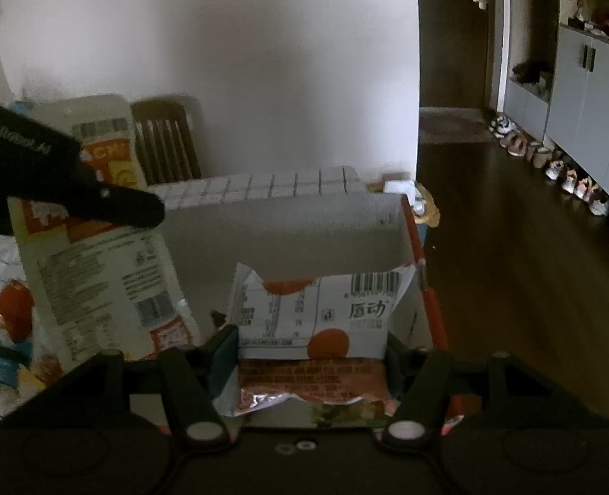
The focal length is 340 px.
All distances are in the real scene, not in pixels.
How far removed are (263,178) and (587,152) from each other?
1947 mm

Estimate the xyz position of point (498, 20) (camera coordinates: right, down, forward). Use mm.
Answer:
(1495, -1775, 1905)

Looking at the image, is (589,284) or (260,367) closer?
(260,367)

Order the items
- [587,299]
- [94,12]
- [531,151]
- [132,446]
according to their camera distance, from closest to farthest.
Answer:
[132,446] → [94,12] → [587,299] → [531,151]

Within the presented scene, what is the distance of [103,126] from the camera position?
5.96 inches

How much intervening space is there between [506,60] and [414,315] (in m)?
2.806

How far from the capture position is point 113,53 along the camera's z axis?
3.072 ft

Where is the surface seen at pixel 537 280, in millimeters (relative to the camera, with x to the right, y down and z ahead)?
(995, 138, 1214)

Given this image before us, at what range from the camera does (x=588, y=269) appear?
1196 millimetres

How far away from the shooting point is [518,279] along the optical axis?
4.070 ft

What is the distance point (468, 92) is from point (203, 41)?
2348 mm

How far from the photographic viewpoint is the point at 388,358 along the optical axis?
0.107 meters

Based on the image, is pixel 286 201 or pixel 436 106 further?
pixel 436 106

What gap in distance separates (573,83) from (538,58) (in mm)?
853

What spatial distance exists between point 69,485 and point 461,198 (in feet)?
6.221

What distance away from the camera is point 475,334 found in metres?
1.092

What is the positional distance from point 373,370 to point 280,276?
281mm

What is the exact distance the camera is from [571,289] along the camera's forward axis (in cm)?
114.2

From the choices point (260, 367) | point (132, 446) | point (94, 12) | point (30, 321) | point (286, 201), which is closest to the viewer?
point (132, 446)

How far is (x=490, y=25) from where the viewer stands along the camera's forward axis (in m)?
2.018

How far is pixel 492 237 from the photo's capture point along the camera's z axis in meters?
1.447

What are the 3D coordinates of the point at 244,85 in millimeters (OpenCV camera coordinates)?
(-202, -549, 1059)
